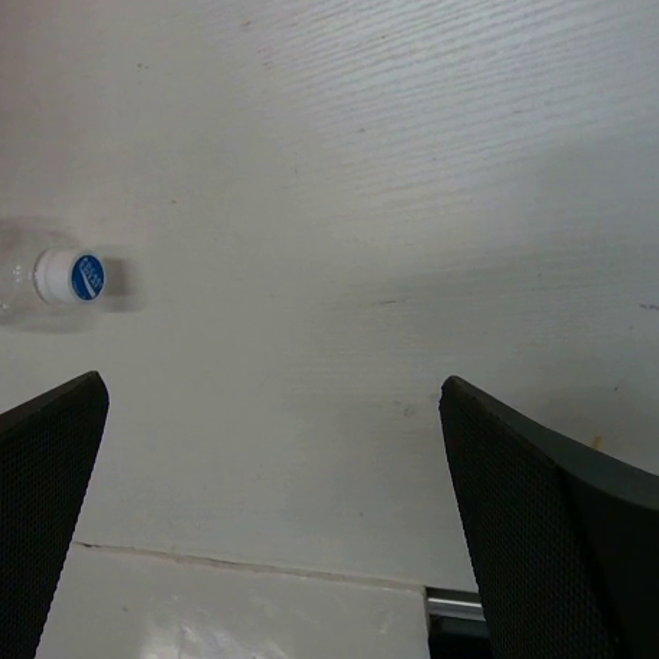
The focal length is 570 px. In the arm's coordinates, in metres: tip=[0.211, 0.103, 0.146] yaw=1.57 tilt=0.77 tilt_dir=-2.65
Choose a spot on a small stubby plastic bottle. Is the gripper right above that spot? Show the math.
Small stubby plastic bottle: at (22, 276)
Spot straight below the gripper: (401, 298)
Gap right in the image ~ -0.227 m
Gap up in the image ~ -0.002 m
Image right, in the arm's axes = (cos(yaw), sin(yaw)) = (cos(1.57), sin(1.57)) = (0.001, 1.000)
Image up, in the arm's axes = (-sin(yaw), cos(yaw)) = (-1.000, 0.001)
Move = gap right * image right + gap up * image up = -0.227 * (0.001, 1.000) + (-0.002) * (-1.000, 0.001) = (0.002, -0.227) m
Goal = tip + move = (0.211, 0.103) + (0.002, -0.227) = (0.213, -0.124) m
Distance to move = sqrt(0.002**2 + (-0.227)**2) = 0.227 m
Lined up (within 0.02 m)? 0.227 >= 0.02, so no
